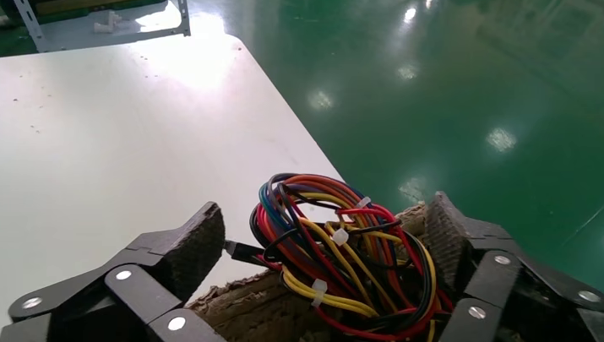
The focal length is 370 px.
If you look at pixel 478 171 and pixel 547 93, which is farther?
pixel 547 93

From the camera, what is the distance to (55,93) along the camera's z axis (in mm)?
629

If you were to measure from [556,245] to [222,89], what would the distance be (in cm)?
141.6

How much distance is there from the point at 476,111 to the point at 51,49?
6.150 ft

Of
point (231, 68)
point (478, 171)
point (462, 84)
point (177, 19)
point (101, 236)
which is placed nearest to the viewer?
point (101, 236)

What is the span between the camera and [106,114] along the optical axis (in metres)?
0.607

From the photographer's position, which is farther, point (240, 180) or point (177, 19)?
point (177, 19)

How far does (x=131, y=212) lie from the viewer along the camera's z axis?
48.0cm

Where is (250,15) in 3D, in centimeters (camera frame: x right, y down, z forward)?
(-33.6, -101.1, 243.4)

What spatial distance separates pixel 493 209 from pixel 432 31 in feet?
4.856

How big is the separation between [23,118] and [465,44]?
2.496 m

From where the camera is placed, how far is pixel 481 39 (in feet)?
8.177

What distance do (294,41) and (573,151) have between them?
1600 mm

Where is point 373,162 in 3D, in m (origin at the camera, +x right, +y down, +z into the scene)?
(0.314, -0.036, 1.621)

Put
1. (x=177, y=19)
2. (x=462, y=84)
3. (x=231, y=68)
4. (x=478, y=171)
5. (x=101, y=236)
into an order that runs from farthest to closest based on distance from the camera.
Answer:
(x=462, y=84) > (x=478, y=171) > (x=177, y=19) > (x=231, y=68) > (x=101, y=236)

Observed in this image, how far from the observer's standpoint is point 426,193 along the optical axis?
1527 millimetres

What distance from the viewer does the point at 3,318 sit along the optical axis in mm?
377

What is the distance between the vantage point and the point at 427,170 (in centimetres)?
162.0

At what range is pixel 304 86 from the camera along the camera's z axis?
6.429ft

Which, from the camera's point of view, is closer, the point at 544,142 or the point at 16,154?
the point at 16,154

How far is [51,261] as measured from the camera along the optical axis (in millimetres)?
424

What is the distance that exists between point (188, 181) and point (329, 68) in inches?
67.19

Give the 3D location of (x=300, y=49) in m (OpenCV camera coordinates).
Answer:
(-0.010, -0.718, 2.208)
